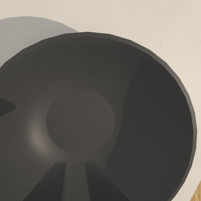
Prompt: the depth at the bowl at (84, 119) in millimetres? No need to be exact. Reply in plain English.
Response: Estimated at 232 mm.

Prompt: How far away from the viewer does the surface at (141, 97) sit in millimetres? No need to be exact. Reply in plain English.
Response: Somewhere near 217 mm.

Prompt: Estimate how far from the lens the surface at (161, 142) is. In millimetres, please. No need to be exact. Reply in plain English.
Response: Its depth is about 217 mm.

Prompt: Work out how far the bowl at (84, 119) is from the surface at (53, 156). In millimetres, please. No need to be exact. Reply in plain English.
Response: That's roughly 52 mm.

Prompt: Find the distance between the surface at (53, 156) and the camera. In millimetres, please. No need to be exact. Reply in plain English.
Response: Maybe 235 mm.

